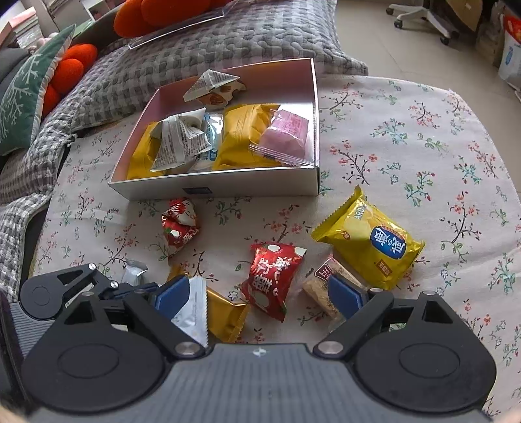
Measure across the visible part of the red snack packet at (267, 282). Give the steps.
Actual size ≈ 5.7 cm
Endpoints: (259, 308), (280, 243)
Size in the image = √((280 − 259)² + (308 − 243)²) = 68 px
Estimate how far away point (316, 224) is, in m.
0.22
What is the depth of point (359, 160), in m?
0.24
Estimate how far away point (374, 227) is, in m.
0.18
